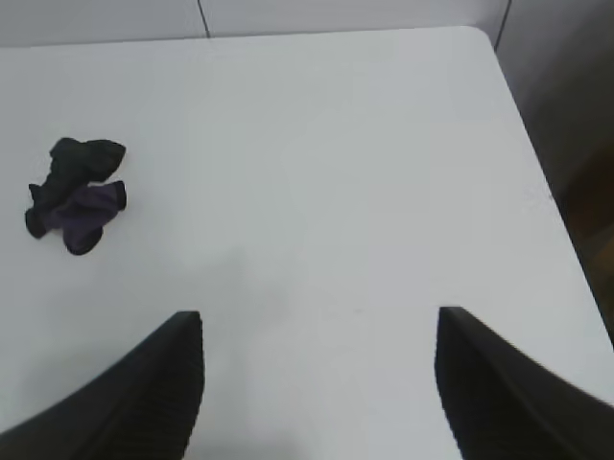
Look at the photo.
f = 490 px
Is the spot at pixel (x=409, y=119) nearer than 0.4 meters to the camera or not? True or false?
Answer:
false
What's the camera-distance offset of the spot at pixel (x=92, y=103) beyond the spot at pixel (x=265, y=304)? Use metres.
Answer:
0.167 meters more distance.
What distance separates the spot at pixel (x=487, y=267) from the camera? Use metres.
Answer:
I'd estimate 0.417 meters.
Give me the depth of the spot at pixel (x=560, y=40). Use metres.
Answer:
It's 0.645 meters away.
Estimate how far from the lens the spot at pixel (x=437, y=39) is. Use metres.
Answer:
0.625 meters, roughly.
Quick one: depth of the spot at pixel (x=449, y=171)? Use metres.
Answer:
0.485 meters from the camera.
